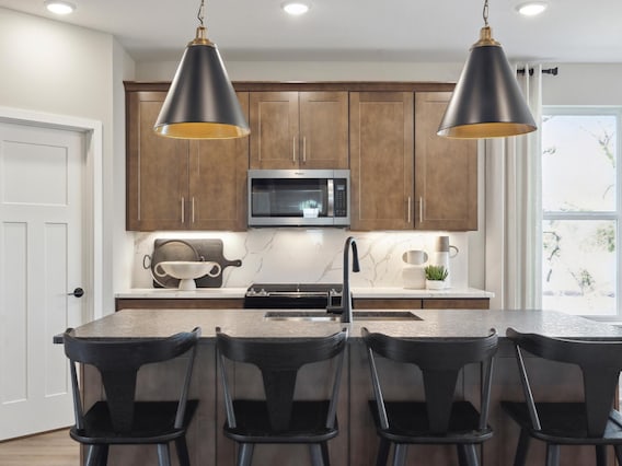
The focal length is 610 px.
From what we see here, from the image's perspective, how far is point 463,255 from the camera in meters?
4.88

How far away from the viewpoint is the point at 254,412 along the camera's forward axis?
221 cm

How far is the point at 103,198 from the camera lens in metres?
4.13

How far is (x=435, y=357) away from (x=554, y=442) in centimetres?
52

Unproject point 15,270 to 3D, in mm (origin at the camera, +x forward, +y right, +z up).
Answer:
(3810, -1866, -239)

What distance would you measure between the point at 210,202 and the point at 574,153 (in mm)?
2933

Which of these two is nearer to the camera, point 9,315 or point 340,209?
point 9,315

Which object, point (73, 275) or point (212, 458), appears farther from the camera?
point (73, 275)

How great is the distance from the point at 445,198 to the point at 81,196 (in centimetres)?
260

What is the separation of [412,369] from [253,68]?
3.15 meters

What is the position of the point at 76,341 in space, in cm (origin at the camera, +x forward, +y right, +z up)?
(198, -77, -36)

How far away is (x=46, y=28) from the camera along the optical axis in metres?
3.90

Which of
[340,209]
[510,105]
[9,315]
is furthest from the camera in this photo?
[340,209]

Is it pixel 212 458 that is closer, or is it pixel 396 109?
pixel 212 458

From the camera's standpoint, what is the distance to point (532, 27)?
407 cm

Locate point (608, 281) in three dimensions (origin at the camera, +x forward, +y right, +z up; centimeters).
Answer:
(498, 240, -39)

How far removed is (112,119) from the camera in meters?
4.14

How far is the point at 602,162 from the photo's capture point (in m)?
4.95

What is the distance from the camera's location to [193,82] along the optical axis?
92.4 inches

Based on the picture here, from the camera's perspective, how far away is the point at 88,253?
4105 mm

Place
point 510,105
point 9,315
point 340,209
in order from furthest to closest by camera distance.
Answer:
point 340,209 → point 9,315 → point 510,105

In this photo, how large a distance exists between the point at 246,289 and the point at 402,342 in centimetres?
279

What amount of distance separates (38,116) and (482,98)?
279 cm
